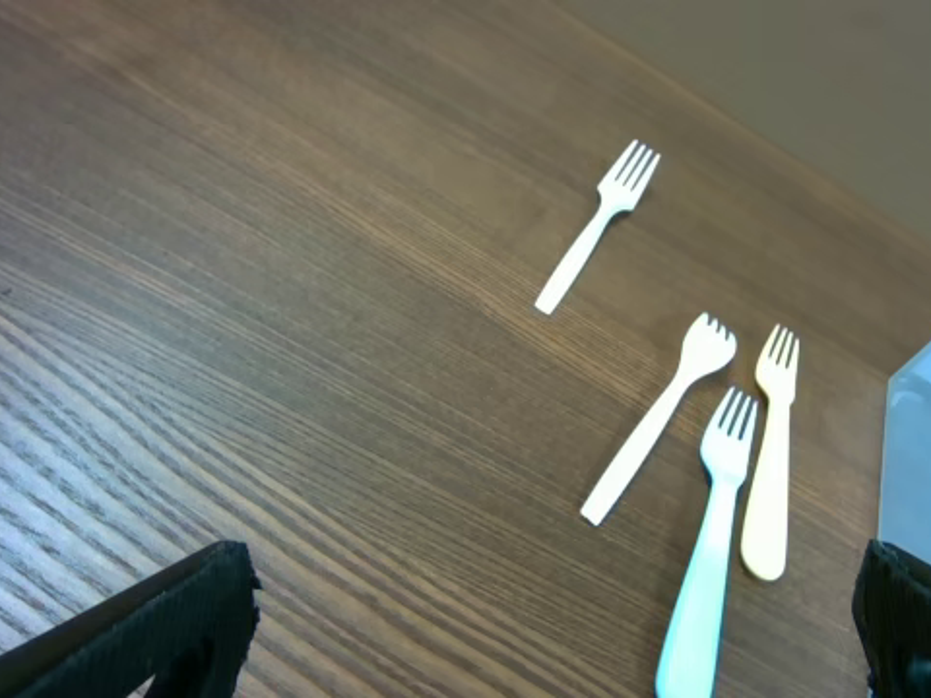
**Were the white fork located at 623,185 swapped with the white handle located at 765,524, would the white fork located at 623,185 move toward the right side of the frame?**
yes

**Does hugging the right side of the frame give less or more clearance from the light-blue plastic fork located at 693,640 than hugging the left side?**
less

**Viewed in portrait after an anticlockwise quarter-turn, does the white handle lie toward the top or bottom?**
top

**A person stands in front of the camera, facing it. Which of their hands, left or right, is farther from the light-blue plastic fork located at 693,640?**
right

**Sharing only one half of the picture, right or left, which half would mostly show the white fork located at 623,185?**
right

